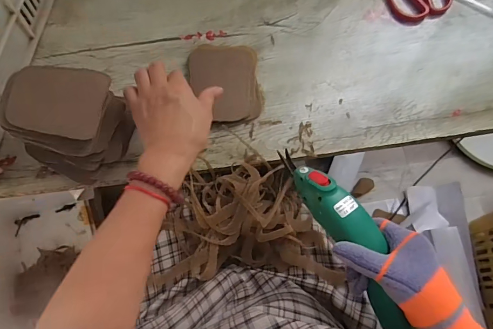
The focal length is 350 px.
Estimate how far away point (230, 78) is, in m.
0.503
